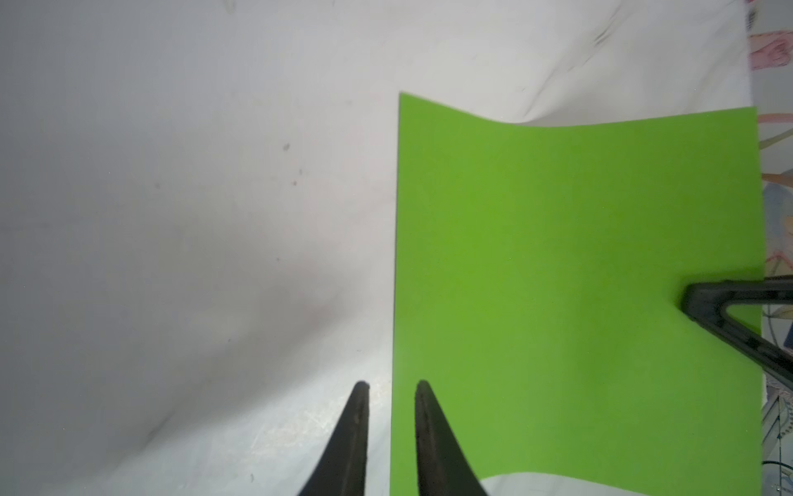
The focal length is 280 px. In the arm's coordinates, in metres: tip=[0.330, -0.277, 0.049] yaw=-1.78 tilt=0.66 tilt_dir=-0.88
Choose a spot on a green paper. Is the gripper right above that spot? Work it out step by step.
Green paper: pixel (560, 230)
Spot straight below the gripper: (354, 363)
Offset right in the picture ≈ 0.117 m
Offset up in the picture ≈ 0.060 m
Picture right, in the arm's axes = (cos(yaw), sin(yaw)) = (cos(-1.78), sin(-1.78)) = (-0.208, -0.978)
Picture up, in the arm's axes = (-sin(yaw), cos(yaw)) = (0.978, -0.208)
Move = offset right × picture right + offset up × picture up = 0.117 × (-0.208, -0.978) + 0.060 × (0.978, -0.208) = (0.034, -0.127) m
Goal = tip + move = (0.330, -0.277) + (0.034, -0.127) = (0.364, -0.404) m
Distance to move = √(0.034² + (-0.127)²) = 0.131 m
Lined up (within 0.02 m)? 0.131 ≥ 0.02, so no
